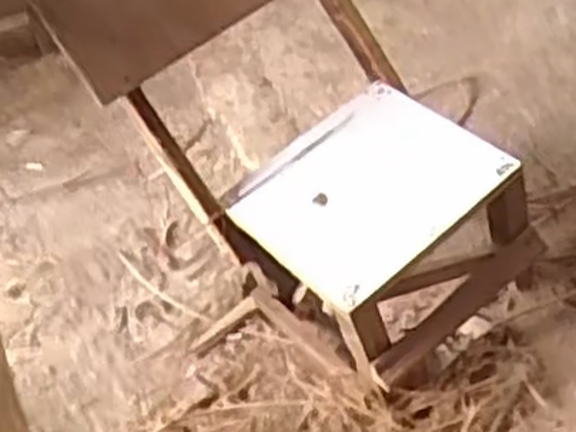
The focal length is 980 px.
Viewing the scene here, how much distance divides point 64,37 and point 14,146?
584 millimetres

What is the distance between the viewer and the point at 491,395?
3.918 feet

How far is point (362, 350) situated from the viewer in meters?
1.165

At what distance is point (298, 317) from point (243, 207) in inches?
7.37

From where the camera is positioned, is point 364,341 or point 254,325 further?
point 254,325

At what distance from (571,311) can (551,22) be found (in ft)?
2.003

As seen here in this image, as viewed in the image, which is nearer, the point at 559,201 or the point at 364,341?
the point at 364,341

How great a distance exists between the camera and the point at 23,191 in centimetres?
164.9

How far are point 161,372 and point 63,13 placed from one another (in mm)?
484

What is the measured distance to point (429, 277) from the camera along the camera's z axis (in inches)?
49.37

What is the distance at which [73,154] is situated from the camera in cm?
171.3

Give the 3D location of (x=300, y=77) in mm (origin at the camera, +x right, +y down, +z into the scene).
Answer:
(20, -233, 1655)

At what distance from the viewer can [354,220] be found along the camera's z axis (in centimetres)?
119.7

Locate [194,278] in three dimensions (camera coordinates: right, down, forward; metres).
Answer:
(-0.130, 0.088, 1.461)

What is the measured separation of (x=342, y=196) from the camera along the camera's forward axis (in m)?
1.228

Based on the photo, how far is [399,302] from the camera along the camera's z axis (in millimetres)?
1309

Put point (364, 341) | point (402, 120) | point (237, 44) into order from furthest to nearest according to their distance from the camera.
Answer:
point (237, 44), point (402, 120), point (364, 341)

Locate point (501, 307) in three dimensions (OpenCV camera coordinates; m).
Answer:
(0.274, 0.118, 1.253)

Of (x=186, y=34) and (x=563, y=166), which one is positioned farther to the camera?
(x=563, y=166)

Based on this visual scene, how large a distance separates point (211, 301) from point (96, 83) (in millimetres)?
373

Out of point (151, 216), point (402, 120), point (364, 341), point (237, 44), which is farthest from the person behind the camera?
point (237, 44)

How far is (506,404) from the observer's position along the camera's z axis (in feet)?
3.885

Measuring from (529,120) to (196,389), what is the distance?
0.656 metres
